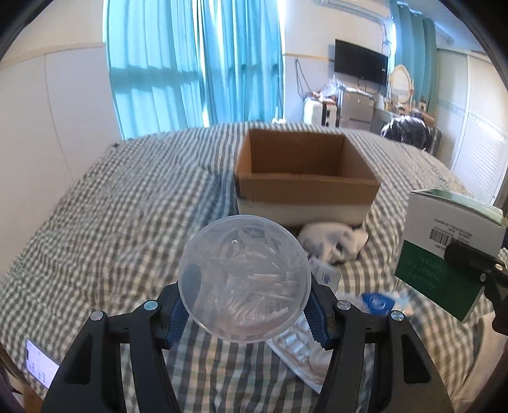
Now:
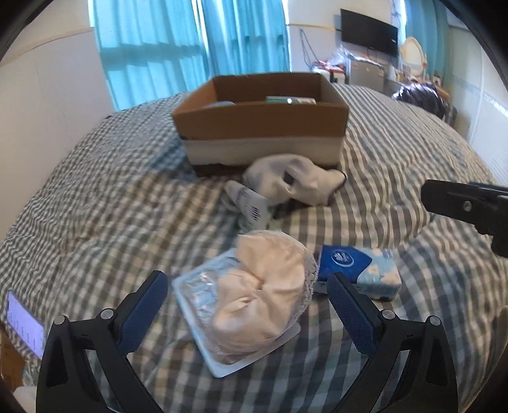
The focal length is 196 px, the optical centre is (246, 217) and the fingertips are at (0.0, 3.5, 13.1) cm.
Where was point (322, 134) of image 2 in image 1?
[356, 203]
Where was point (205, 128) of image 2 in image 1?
[265, 196]
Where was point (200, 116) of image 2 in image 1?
[262, 183]
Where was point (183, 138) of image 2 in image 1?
[242, 198]
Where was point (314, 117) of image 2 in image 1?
[354, 191]
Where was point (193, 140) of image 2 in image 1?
[251, 201]
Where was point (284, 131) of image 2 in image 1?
[330, 202]
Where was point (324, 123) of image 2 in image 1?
[360, 195]
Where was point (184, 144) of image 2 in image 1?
[237, 202]
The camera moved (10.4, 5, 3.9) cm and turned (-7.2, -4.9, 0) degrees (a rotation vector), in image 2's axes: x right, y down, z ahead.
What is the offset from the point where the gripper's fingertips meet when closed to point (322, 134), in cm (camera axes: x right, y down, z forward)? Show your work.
Same point in image 1: (356, 203)
Lens distortion: too large to triangulate
Depth ~ 21.1 cm
Right of the camera ~ 9.2 cm
Down from the camera ~ -10.2 cm
Offset = (right, down, depth) - fingertips = (9.2, -10.2, 21.1) - (0.0, 3.5, 13.1) = (9.2, -13.7, 8.0) cm
Between the fingers? no
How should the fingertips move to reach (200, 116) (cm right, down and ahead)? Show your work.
Same point in image 1: (262, 183)
Lens distortion: too large to triangulate
Depth ~ 21.2 cm
Right of the camera ~ -5.7 cm
Down from the camera ~ -12.4 cm
Offset = (right, down, depth) - fingertips = (-5.7, -12.4, 21.2) - (0.0, 3.5, 13.1) = (-5.7, -15.9, 8.1) cm
Between the fingers? no
